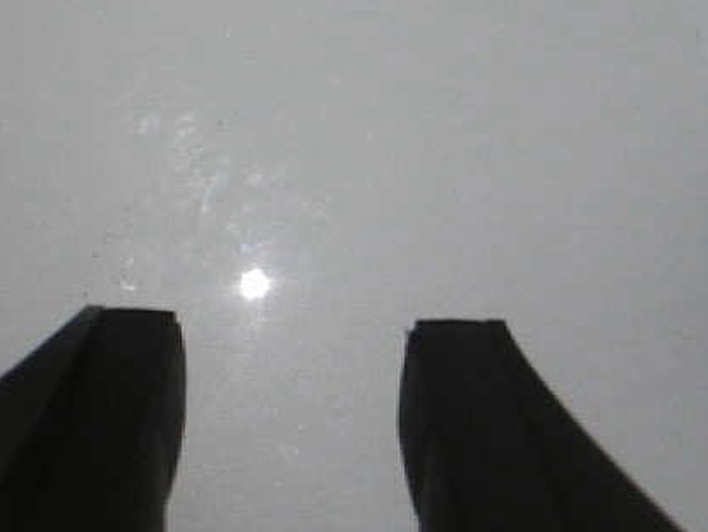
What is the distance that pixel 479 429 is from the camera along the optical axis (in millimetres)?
95

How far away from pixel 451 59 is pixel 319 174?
0.109 metres

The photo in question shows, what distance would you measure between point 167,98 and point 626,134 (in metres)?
0.244

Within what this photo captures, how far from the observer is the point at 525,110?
17.65 inches

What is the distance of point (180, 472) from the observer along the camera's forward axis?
34.7cm

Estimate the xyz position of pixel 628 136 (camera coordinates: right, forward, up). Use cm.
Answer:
(14.1, 43.9, 6.7)

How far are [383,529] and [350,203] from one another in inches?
6.04

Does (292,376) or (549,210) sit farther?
(549,210)

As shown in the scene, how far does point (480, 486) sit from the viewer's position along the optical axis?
86mm

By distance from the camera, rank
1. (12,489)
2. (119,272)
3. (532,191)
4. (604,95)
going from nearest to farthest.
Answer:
(12,489)
(119,272)
(532,191)
(604,95)

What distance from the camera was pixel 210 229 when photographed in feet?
1.337

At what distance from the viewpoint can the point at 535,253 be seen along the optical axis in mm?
402

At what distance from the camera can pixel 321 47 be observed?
473mm

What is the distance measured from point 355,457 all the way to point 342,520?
2.5 cm

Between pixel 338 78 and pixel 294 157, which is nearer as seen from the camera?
pixel 294 157

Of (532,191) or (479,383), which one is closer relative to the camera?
(479,383)

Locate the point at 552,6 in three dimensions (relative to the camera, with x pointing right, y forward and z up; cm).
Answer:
(11.7, 49.1, 15.2)

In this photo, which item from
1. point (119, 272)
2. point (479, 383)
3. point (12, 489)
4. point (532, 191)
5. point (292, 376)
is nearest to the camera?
point (12, 489)

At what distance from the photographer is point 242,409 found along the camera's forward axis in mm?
361

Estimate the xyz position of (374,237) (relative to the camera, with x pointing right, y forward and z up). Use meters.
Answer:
(0.010, 0.406, 0.014)

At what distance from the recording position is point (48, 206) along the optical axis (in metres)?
0.414

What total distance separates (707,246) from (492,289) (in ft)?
0.338

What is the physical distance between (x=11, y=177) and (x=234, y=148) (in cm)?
11.6
